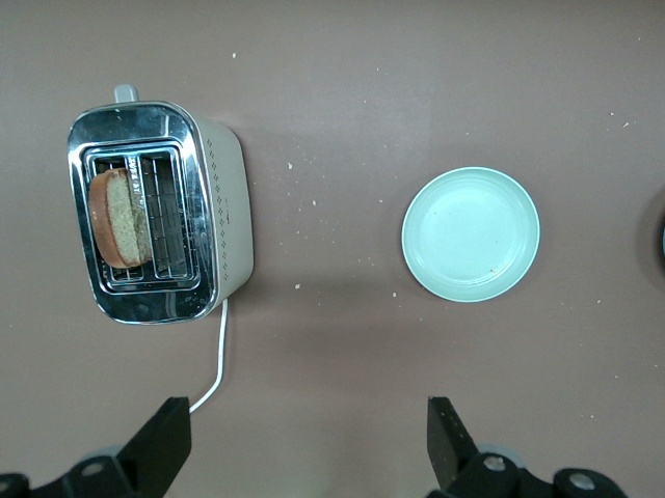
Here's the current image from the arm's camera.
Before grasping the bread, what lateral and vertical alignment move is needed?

0.214m to the left / 0.071m up

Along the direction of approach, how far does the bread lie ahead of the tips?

Around 0.256m

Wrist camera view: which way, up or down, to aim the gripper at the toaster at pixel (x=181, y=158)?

Up

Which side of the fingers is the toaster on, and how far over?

0.156m to the left

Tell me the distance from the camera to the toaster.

Around 0.429m

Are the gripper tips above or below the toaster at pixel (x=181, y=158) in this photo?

Below

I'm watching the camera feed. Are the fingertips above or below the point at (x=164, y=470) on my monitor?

Above

